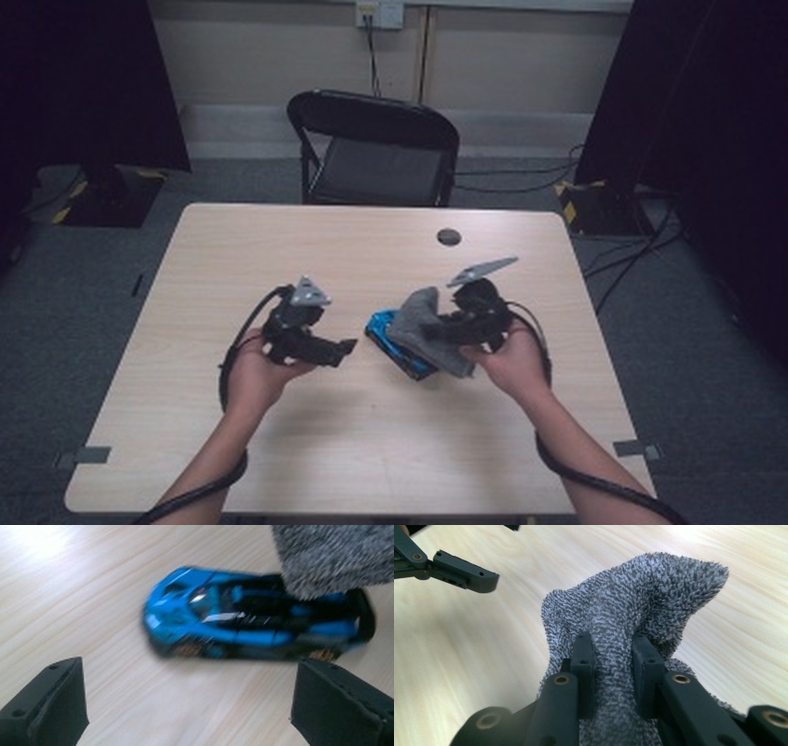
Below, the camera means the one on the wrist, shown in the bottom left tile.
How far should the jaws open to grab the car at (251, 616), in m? Roughly 0.057 m
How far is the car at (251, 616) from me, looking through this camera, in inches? Roughly 7.5 in
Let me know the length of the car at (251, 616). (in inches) Roughly 5.9 in
